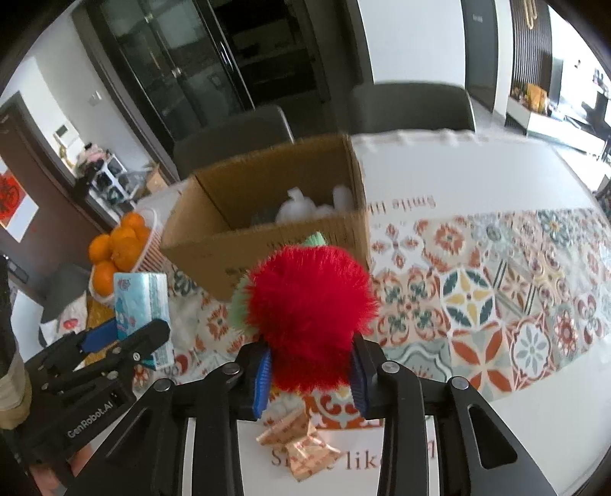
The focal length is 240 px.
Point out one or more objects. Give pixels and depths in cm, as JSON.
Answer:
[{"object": "fluffy red-and-green plush ball", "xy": [309, 317], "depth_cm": 8.6}]

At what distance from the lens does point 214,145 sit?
0.568 meters

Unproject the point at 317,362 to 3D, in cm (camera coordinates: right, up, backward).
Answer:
(0.4, -4.0, -8.8)

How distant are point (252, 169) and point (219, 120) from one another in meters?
1.389

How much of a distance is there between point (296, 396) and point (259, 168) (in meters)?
0.308

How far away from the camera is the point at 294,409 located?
25.4 cm

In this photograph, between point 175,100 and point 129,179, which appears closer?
point 175,100

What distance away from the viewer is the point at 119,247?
1.120ft

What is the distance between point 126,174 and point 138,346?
190.6cm

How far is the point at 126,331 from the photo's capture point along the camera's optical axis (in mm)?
134

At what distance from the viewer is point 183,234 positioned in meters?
0.284

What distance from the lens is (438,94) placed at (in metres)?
0.454

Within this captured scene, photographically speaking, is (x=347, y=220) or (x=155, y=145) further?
(x=155, y=145)

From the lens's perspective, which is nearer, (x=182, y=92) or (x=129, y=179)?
(x=182, y=92)

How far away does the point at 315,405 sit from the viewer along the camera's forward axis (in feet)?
0.826

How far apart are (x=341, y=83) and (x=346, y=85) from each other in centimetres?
2.9

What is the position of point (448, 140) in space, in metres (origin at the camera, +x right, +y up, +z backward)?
(0.344, 0.302, -0.451)

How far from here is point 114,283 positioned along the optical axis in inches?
5.50
